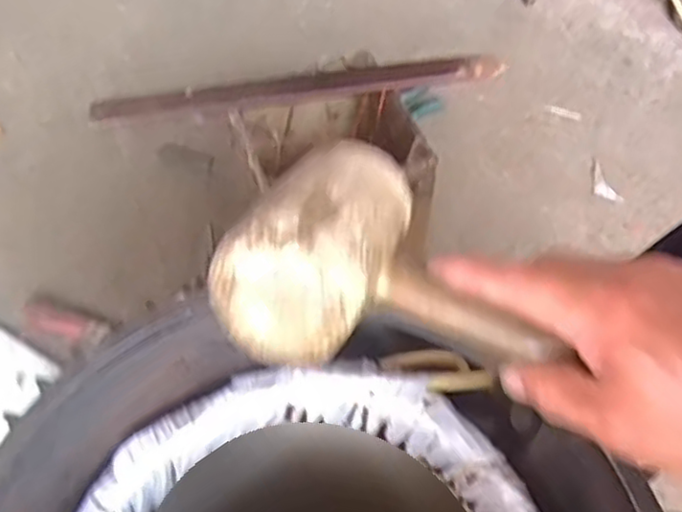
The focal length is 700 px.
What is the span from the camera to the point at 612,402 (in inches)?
10.80

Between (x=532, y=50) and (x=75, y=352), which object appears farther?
(x=532, y=50)

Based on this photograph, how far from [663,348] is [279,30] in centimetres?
108.8

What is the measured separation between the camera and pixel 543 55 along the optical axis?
46.99 inches

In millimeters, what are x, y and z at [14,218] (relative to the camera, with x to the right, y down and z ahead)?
(-466, -54, 1007)

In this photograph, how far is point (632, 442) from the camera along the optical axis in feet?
0.892

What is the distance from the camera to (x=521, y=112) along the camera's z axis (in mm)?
1111

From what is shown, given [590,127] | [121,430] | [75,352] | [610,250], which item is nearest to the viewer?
[121,430]

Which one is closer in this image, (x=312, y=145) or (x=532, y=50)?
(x=312, y=145)

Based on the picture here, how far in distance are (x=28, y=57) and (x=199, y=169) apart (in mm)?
398

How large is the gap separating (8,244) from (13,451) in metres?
0.700

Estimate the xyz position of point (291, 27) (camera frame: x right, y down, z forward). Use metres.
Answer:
(-0.087, -0.402, 1.239)

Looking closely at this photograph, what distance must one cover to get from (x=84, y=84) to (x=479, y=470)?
95.3 centimetres

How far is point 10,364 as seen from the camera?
0.867 meters

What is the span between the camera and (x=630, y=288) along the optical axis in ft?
0.903

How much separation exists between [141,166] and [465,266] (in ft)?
2.728

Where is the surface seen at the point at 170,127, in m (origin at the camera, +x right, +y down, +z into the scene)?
(-0.257, -0.195, 1.064)

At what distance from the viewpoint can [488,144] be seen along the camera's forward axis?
1076mm

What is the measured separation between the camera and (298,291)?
28.9 centimetres

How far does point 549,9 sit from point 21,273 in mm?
973

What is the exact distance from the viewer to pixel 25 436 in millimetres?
366

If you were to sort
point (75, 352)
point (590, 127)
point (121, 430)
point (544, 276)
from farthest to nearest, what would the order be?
1. point (590, 127)
2. point (75, 352)
3. point (121, 430)
4. point (544, 276)
